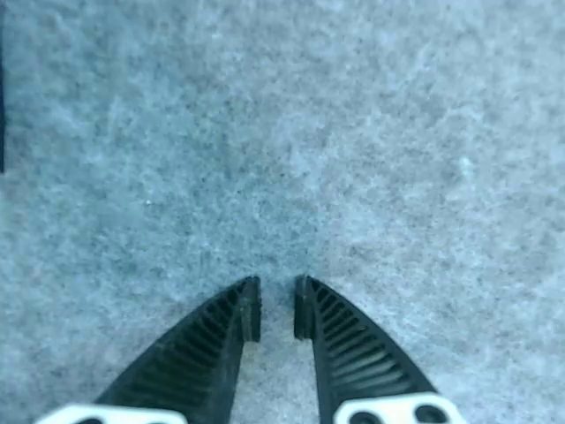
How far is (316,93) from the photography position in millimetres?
113

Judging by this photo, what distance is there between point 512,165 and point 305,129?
2.45 inches

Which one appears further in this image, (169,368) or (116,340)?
(116,340)

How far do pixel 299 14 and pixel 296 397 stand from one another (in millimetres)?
115

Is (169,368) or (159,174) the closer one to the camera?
(169,368)

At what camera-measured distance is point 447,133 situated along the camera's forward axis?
0.381 ft

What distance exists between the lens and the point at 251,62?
0.11 metres

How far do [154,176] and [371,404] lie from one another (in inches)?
3.22

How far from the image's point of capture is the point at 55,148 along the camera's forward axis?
0.11 meters

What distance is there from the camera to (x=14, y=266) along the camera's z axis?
0.381 feet

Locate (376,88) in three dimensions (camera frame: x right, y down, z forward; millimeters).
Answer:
(24, -35, 113)

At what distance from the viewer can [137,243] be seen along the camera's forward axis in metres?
0.12

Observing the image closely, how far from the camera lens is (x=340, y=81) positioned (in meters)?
0.11

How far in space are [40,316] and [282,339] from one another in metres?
0.07

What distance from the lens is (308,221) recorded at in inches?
4.67

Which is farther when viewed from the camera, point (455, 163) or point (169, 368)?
point (455, 163)

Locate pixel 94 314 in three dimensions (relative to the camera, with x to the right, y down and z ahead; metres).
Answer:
(-0.060, 0.030, 0.120)

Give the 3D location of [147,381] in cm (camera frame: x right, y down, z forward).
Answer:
(-2.9, 3.4, 8.0)

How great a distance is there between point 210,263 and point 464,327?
3.23 inches

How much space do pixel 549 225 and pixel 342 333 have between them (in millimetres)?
76

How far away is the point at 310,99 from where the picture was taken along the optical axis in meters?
0.11
